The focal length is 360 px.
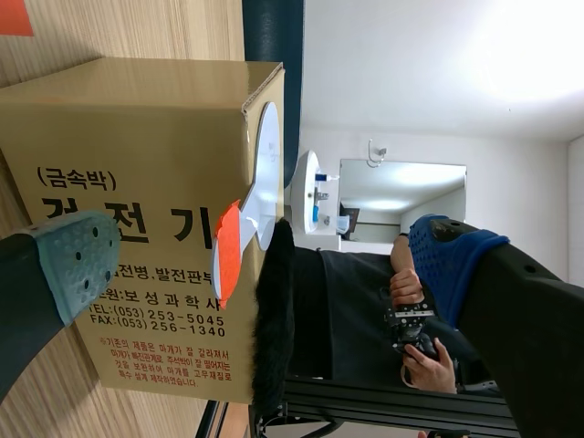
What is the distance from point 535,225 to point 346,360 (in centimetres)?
215.1

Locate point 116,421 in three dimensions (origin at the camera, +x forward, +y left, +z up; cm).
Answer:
(24.0, 12.3, -13.9)

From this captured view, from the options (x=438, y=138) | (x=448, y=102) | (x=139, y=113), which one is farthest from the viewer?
(x=438, y=138)

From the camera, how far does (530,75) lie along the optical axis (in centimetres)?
177.1

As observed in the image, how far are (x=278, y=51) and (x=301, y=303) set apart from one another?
2.330 feet

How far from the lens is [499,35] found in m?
1.51

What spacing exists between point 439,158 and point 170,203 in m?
2.69

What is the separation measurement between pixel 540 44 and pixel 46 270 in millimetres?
1994

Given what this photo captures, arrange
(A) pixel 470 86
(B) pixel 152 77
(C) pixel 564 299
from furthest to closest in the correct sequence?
(A) pixel 470 86
(B) pixel 152 77
(C) pixel 564 299

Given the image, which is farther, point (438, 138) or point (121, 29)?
point (438, 138)

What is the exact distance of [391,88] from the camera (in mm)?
2033

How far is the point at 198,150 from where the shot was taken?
0.418ft

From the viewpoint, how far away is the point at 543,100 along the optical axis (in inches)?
78.59

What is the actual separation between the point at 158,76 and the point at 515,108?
2446mm

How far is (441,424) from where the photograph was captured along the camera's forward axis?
2.530ft

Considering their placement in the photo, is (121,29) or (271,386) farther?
(121,29)

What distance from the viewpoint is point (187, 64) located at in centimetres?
19.0

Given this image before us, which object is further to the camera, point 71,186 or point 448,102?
point 448,102

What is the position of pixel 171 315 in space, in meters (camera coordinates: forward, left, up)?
(0.175, 0.062, -0.048)

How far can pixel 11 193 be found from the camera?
5.90 inches

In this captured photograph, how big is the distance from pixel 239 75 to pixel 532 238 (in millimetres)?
2819

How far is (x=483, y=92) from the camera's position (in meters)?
1.98

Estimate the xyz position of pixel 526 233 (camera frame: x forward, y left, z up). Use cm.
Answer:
(244.8, -159.2, -11.3)
